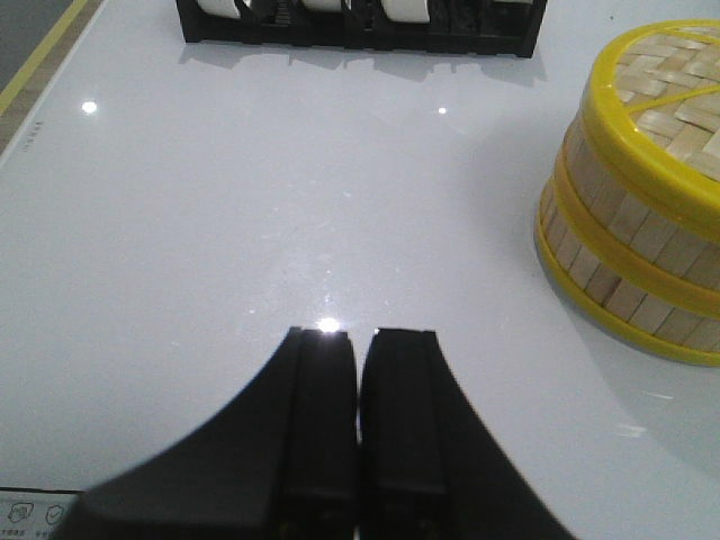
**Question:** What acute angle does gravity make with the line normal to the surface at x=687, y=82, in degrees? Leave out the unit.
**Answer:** 14

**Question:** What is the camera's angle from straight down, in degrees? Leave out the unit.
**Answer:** 37

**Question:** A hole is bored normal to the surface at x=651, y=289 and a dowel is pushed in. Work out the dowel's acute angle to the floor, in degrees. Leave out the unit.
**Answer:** 3

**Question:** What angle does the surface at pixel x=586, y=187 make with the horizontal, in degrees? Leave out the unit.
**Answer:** 89

